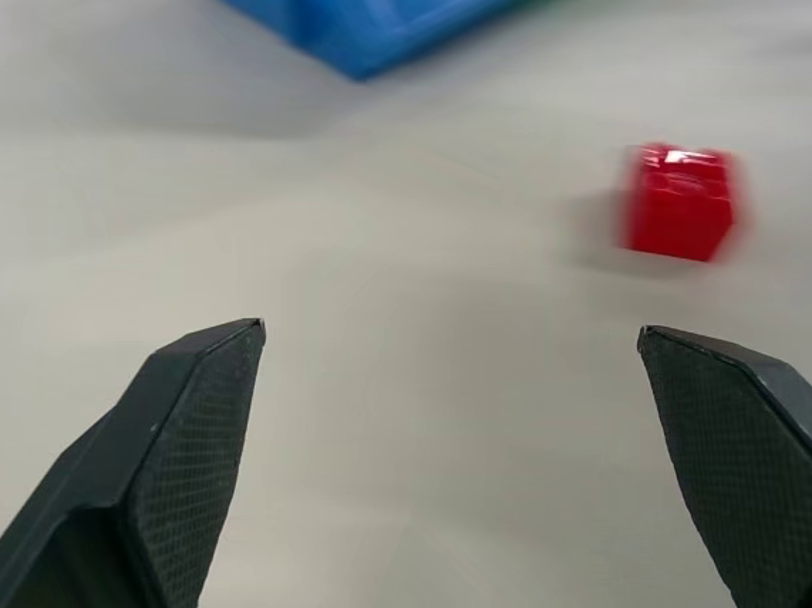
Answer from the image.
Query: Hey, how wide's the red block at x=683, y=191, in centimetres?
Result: About 3.0 centimetres.
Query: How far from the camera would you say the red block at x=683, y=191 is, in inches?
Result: About 6.5 inches.
